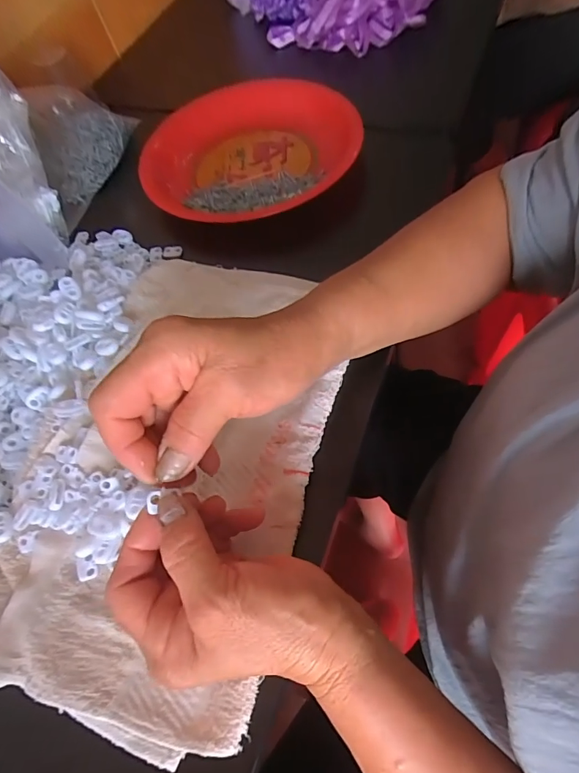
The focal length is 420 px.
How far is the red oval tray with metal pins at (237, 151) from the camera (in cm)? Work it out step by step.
Edge pixels: (139, 181), (361, 117)
Real size ≈ 24.1 cm
Size in pixels = √((361 - 139)² + (181 - 117)²) = 231 px
Depth = focal length · real size / size in pixels = 420 · 24.1 / 231 = 43.8 cm
